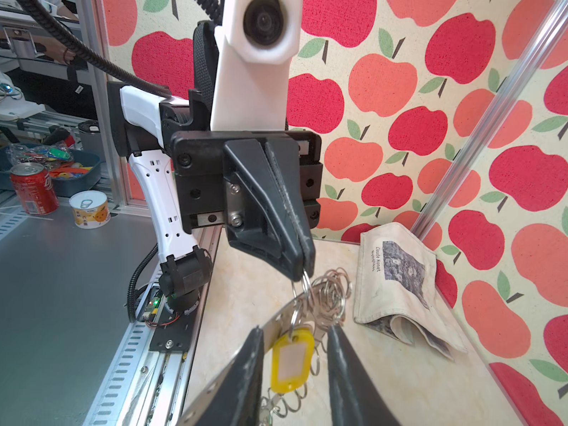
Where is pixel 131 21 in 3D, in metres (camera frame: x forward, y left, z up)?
(0.517, 0.327, 0.388)

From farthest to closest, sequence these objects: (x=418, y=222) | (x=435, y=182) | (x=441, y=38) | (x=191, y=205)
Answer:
(x=418, y=222)
(x=435, y=182)
(x=441, y=38)
(x=191, y=205)

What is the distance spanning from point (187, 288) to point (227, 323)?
0.139 meters

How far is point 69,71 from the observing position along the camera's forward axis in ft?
2.089

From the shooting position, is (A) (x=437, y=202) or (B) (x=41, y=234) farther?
(A) (x=437, y=202)

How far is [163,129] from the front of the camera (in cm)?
27.6

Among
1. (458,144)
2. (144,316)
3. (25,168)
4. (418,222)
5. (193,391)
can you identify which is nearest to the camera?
(193,391)

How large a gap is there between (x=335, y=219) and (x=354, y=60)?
1.549 feet

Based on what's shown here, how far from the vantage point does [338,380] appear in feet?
0.241

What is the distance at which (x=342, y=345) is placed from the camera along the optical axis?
3.16 inches

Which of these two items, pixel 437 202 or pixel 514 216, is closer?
pixel 514 216

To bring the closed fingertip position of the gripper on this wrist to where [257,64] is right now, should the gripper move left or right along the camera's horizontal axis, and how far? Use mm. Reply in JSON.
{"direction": "left", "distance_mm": 19}

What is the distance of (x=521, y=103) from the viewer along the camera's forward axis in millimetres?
602

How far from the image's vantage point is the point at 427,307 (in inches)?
25.36

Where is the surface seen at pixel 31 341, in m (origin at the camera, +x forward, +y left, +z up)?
(0.448, 0.437, -0.209)

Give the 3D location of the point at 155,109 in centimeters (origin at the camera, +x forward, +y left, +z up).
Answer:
(30.8, 16.3, 12.4)

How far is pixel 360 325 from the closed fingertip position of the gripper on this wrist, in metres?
0.589

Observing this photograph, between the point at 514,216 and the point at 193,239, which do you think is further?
the point at 514,216

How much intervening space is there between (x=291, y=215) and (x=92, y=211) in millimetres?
709

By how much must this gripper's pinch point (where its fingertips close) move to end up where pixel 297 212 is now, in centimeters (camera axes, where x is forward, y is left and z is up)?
(1.2, -0.3, 4.7)

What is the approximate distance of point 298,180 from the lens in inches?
4.92

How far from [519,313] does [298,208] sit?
0.772 meters

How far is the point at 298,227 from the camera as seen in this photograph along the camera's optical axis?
0.104 meters

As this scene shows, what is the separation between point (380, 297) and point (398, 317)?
0.060 m

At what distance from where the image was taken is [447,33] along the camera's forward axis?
54.5 centimetres

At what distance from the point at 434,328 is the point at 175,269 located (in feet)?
1.962

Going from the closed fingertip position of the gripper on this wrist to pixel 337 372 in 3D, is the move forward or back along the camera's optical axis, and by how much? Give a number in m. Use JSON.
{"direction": "back", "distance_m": 0.022}
